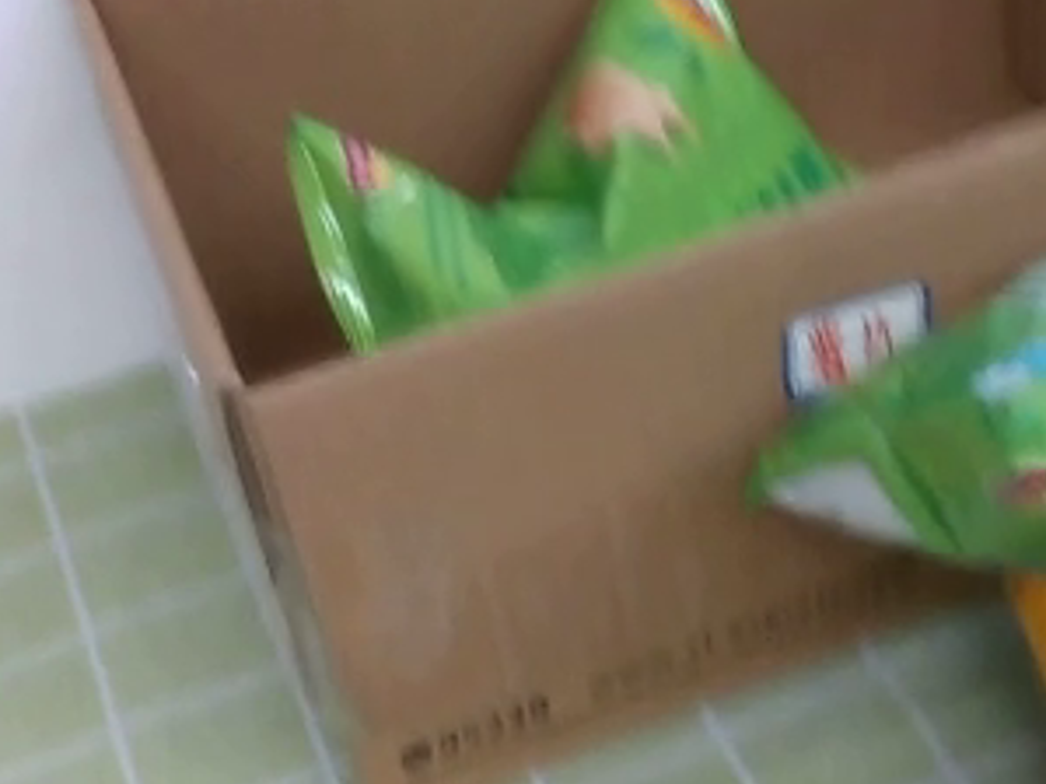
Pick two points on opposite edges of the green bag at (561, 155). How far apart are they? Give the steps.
True size ≈ 14.6 cm
Edges: (325, 297), (740, 49)
Apparent size = sqrt((740 - 325)^2 + (297 - 49)^2) = 483 px
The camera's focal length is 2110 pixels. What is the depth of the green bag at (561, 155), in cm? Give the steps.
Distance from the camera = focal length * true size / apparent size = 2110 * 14.6 / 483 = 63.8 cm
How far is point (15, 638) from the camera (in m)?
0.62
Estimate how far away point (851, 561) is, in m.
0.56
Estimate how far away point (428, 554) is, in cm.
49.0
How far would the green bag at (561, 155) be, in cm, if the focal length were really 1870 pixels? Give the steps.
Distance from the camera = focal length * true size / apparent size = 1870 * 14.6 / 483 = 56.5 cm
